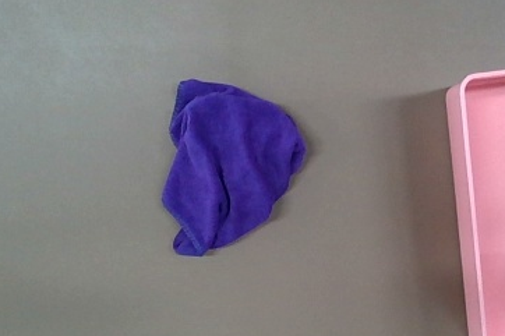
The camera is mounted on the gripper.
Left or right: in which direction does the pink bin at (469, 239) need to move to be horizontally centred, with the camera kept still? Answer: left
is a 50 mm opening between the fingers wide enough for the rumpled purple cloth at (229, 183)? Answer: no
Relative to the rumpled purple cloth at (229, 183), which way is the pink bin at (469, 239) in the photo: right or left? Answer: right
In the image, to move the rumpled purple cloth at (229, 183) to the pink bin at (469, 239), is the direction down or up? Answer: down
